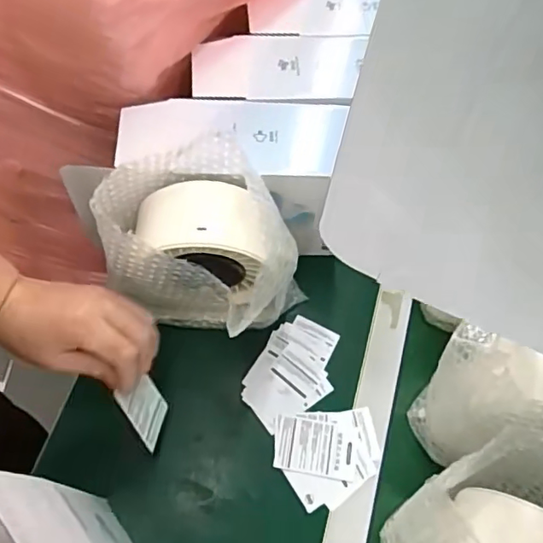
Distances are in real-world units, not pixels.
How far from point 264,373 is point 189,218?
0.682 feet

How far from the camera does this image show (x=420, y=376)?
26.28 inches

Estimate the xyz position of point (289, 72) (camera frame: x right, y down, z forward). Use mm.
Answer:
(20, -216, 591)

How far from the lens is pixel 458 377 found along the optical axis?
1.655 ft

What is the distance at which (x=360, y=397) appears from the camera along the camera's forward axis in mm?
603

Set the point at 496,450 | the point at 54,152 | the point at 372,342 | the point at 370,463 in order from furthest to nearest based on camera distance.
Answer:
the point at 54,152, the point at 372,342, the point at 370,463, the point at 496,450

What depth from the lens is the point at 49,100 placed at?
1.967ft

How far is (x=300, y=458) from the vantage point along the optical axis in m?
0.566

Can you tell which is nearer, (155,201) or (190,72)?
(155,201)

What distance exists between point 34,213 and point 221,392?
0.507 metres

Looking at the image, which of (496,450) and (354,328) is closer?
(496,450)

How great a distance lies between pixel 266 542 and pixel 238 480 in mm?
64

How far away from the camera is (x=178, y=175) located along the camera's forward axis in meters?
0.517

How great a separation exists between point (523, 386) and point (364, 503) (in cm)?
22.8

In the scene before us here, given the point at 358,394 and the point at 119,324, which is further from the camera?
the point at 358,394

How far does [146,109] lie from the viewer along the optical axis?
21.91 inches

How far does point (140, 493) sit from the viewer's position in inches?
21.77

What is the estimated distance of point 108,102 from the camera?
566 millimetres

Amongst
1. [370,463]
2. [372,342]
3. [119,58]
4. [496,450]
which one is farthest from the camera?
[372,342]

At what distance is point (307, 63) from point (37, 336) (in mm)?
391

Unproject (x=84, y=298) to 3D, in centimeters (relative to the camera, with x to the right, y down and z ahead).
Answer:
(-15.6, 2.2, 45.4)

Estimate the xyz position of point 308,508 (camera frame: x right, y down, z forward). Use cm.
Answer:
(3.7, 23.8, 54.8)

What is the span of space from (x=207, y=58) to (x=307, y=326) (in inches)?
12.51
